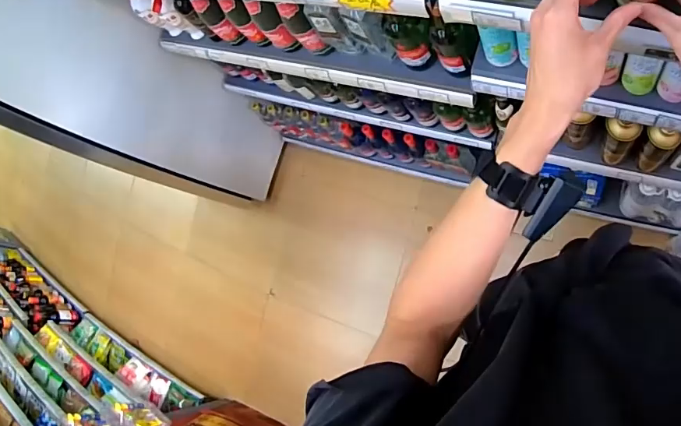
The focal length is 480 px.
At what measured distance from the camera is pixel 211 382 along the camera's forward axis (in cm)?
201.1

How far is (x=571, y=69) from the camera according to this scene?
0.353 m

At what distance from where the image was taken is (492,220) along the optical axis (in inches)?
16.36

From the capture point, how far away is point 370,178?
5.945 feet

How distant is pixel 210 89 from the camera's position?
4.982 feet

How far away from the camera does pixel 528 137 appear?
39.2 centimetres

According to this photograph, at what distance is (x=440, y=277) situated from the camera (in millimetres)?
425

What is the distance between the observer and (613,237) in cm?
59.3

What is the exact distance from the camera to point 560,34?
344 mm
